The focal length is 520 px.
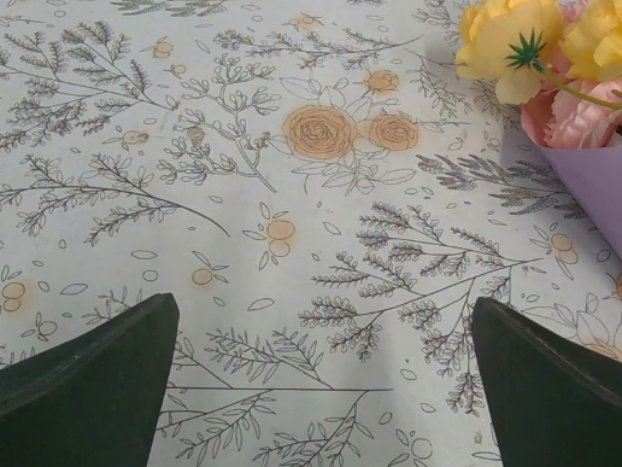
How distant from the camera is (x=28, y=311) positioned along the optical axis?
21.7 centimetres

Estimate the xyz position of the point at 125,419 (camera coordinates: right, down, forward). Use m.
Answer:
(-0.040, 0.040, 0.113)

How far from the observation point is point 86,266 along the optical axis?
9.03 inches

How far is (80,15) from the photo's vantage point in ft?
1.037

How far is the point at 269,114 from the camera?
28.3 cm

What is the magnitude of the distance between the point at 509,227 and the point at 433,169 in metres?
0.049

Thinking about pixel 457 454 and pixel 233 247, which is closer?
pixel 457 454

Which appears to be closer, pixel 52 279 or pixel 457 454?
pixel 457 454

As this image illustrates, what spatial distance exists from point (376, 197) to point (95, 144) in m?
0.143

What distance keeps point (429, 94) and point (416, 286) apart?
126mm

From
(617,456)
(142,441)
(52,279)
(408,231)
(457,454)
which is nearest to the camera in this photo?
(617,456)

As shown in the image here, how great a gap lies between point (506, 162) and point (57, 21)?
10.70 inches

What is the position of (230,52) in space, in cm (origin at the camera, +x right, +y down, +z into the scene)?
(-4.6, -10.6, 30.7)

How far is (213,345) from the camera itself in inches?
8.40

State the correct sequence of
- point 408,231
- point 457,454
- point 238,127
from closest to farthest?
point 457,454, point 408,231, point 238,127

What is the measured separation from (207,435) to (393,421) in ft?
0.234

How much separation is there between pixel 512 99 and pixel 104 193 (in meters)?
0.214

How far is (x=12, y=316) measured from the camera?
8.48 inches

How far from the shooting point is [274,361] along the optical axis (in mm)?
211

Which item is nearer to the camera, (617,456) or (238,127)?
(617,456)

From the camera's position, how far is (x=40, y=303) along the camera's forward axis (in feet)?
0.719

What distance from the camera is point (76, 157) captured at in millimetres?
260

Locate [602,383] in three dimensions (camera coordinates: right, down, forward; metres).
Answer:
(0.048, 0.025, 0.083)
